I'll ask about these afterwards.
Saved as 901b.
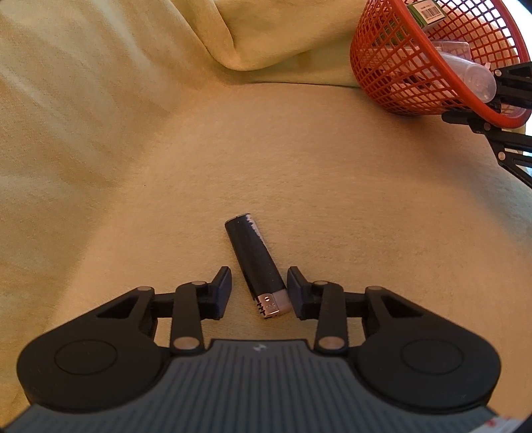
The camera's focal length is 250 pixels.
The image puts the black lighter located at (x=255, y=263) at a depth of 0.16 meters.
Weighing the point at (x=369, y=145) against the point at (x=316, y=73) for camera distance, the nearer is the point at (x=369, y=145).
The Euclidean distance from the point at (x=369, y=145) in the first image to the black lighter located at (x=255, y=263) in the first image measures 0.17 meters.
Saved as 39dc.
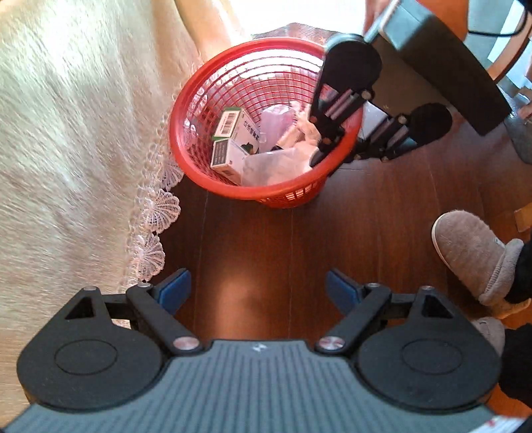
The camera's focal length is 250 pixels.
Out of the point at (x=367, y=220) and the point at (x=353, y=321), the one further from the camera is the point at (x=367, y=220).
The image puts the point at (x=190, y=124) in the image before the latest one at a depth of 0.30 meters.
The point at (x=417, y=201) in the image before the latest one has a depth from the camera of 0.18 meters.
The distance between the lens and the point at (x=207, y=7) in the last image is 0.27 meters.
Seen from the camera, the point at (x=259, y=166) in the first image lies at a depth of 0.23 meters.
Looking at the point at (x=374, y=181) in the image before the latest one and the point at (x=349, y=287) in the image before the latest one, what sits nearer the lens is the point at (x=349, y=287) in the image before the latest one.
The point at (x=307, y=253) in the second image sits 0.35 meters from the camera.
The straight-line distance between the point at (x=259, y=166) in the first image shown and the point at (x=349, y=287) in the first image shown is 0.14 meters.
